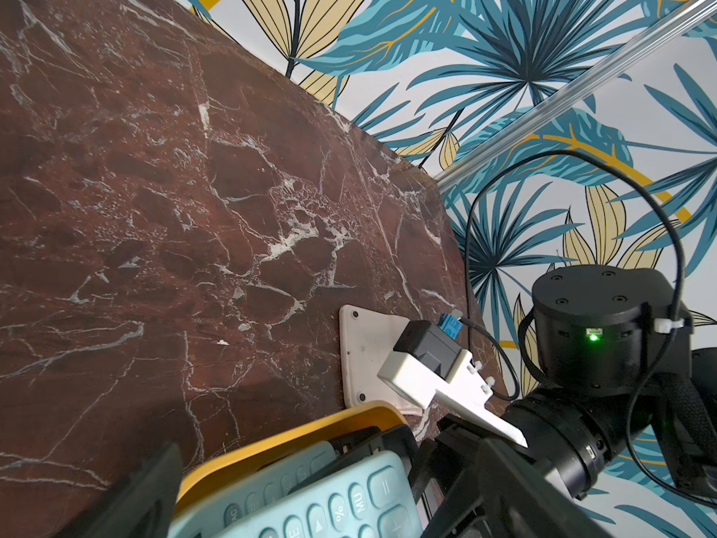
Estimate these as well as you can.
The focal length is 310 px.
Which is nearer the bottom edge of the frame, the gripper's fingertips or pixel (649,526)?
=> pixel (649,526)
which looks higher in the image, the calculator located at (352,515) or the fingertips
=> the fingertips
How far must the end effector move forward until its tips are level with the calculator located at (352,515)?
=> 4.1cm
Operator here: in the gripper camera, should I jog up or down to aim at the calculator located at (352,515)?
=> down
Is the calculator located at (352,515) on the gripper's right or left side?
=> right
